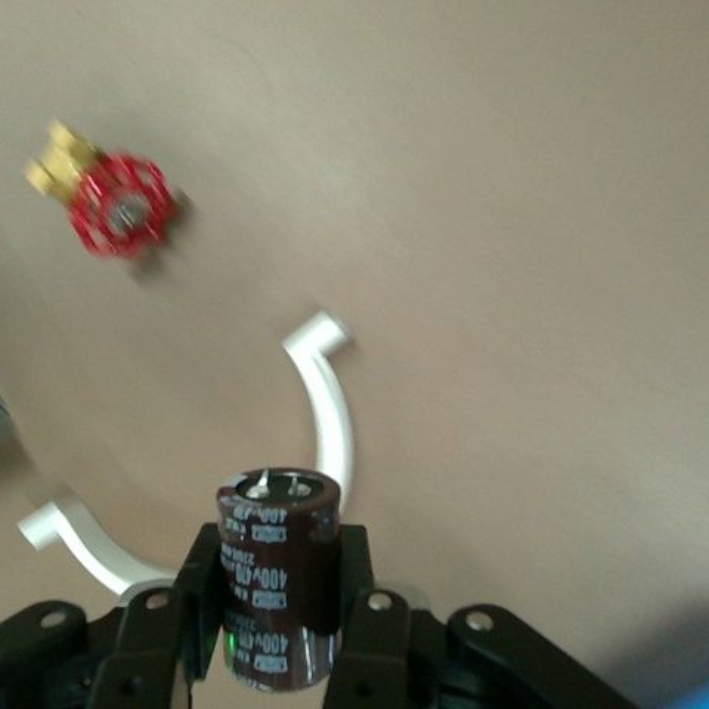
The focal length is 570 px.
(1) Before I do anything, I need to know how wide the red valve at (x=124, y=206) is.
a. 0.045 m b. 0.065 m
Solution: a
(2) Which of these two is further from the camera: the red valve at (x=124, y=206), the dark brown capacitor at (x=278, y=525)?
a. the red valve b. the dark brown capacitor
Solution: a
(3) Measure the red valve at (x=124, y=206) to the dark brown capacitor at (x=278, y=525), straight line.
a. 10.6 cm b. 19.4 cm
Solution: b
